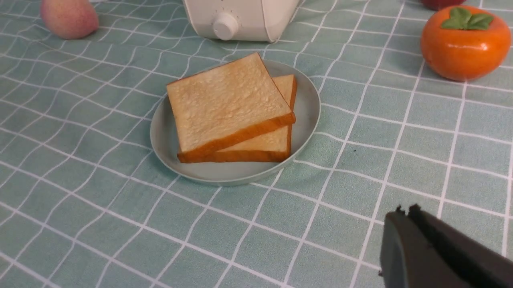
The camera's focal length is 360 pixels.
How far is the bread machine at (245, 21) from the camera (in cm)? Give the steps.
True span ~ 13.4 cm
Endpoints: (189, 21), (289, 21)
Apparent span = 289 - 189 = 100 px
Distance from the camera = focal length * true span / apparent span = 360 * 13.4 / 100 = 48.2 cm
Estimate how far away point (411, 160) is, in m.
0.338
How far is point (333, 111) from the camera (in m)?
0.392
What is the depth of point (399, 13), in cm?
49.8
